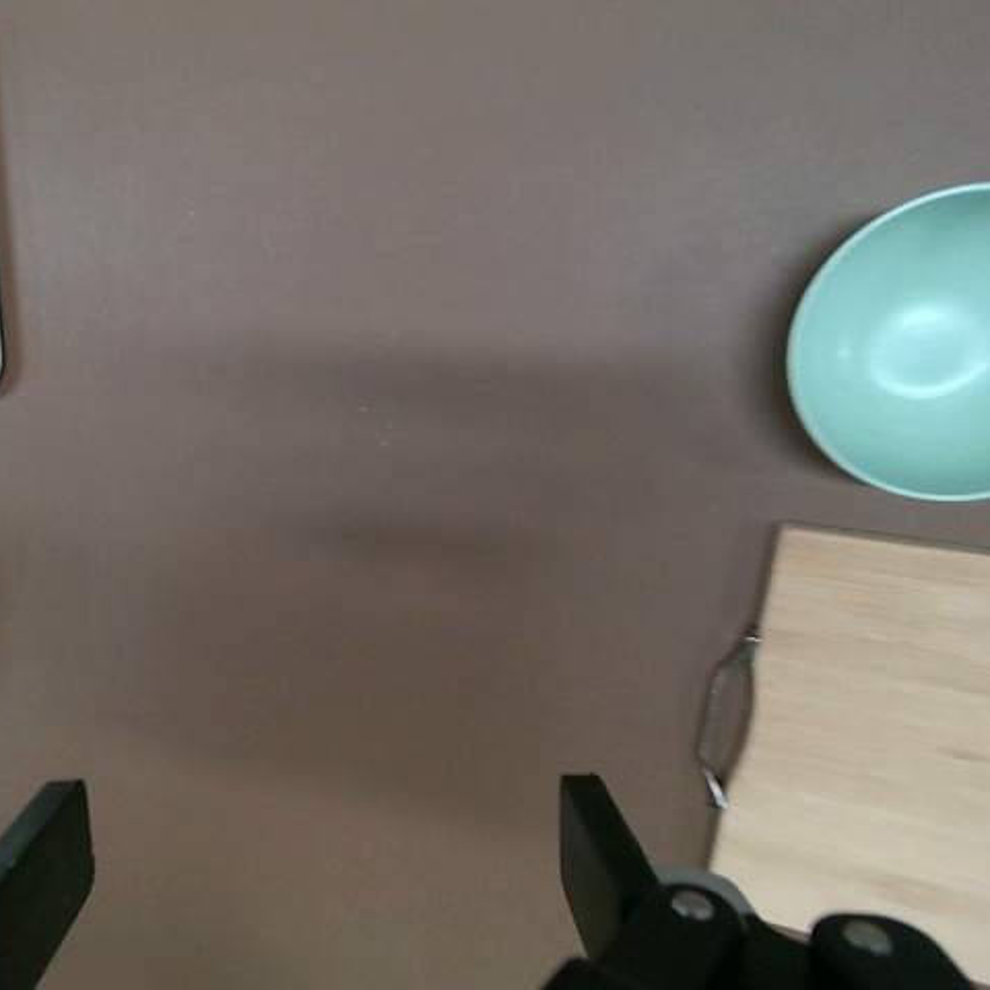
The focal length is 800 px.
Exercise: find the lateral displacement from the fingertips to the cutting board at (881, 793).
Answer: It comes to 28.4 centimetres to the right.
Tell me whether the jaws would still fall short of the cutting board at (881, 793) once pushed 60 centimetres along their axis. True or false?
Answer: False
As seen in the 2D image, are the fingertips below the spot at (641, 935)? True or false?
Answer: False.
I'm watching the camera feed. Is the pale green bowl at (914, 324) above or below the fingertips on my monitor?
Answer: In the 2D image, the pale green bowl at (914, 324) is above the fingertips.
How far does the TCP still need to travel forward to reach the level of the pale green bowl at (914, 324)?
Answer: That'd be 22.2 centimetres.
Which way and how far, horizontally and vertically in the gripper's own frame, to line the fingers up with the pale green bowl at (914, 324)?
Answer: It's 26.5 centimetres to the right and 11.7 centimetres up.
